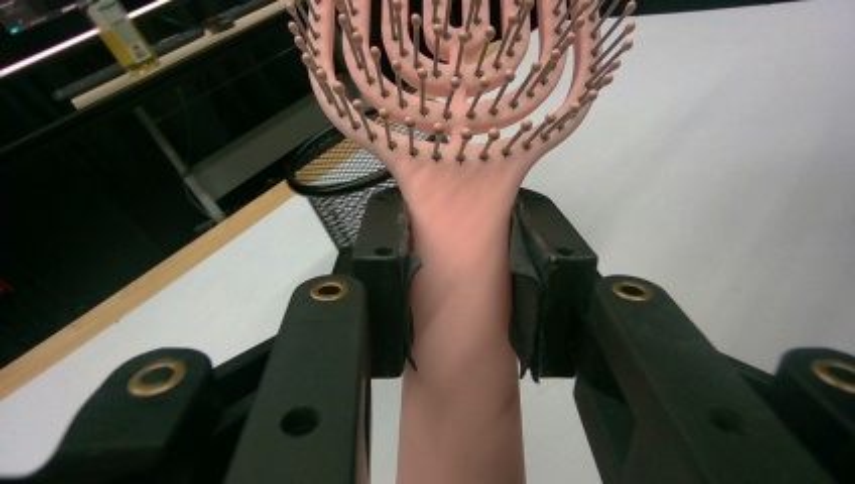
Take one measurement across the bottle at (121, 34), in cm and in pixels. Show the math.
Real size ~ 7.6 cm
Edges: (108, 44), (134, 25)
Size in the image = sqrt((134 - 108)**2 + (44 - 25)**2) = 32 px
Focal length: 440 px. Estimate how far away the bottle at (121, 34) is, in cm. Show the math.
Distance from the camera = focal length * real size / size in the image = 440 * 7.6 / 32 = 104.5 cm
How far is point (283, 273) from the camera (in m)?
0.341
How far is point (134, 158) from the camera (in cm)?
142.2
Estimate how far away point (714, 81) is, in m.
0.350
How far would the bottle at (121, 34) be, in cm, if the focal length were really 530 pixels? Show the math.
Distance from the camera = focal length * real size / size in the image = 530 * 7.6 / 32 = 125.9 cm
